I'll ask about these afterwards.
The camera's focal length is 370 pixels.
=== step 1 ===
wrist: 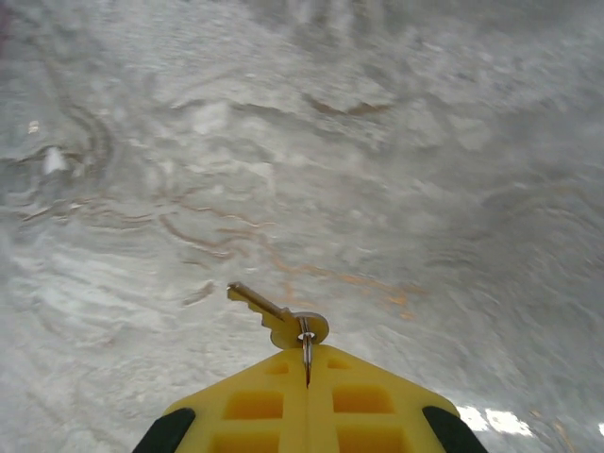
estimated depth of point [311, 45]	16.4cm
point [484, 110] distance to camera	13.5cm
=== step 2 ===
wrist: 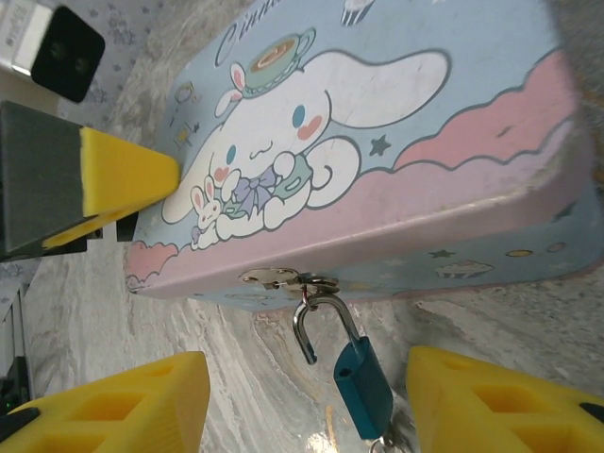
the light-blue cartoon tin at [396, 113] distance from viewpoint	8.3cm
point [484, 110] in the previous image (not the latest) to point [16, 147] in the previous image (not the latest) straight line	30.4cm
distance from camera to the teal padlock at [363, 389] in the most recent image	11.6cm
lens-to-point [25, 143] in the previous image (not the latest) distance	25.9cm
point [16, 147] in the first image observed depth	26.4cm
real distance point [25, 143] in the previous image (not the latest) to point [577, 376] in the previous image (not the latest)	33.8cm
